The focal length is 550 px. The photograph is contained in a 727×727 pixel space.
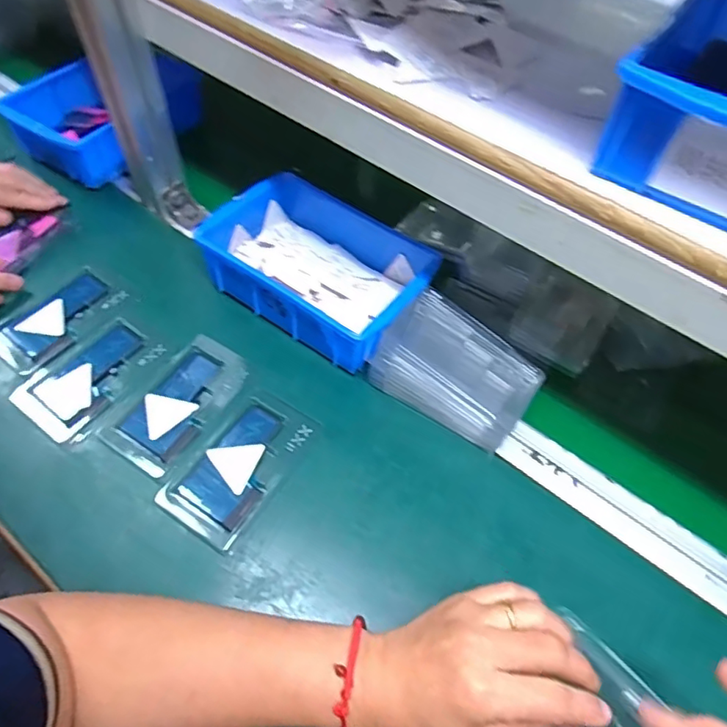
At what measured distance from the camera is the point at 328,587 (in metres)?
0.406

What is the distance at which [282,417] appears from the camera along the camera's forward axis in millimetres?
479

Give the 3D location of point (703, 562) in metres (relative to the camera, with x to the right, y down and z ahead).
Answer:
(0.264, 0.154, 0.431)

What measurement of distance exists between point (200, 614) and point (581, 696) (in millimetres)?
226

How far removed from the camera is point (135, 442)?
1.497 feet

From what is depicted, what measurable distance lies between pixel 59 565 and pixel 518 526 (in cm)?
34.6

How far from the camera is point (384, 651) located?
0.327 m

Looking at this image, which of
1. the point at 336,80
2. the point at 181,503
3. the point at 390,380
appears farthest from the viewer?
the point at 390,380

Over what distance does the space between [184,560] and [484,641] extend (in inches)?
8.86

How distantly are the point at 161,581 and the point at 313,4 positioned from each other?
1.353 ft

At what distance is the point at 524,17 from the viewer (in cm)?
40.5

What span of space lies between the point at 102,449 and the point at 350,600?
0.235 metres

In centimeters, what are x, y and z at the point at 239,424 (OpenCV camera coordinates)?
(-10.6, 5.1, 47.0)

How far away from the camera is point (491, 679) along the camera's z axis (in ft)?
0.939

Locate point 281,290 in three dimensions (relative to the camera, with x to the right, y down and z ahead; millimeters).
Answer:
(-73, -65, 496)

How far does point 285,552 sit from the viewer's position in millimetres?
417

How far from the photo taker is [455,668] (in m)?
0.291

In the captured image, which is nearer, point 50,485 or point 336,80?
point 336,80

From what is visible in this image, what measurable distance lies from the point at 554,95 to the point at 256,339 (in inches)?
12.57

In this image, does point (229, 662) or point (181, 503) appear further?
point (181, 503)

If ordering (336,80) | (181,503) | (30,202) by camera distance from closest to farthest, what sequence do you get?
(336,80) → (181,503) → (30,202)

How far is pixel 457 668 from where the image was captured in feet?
0.951
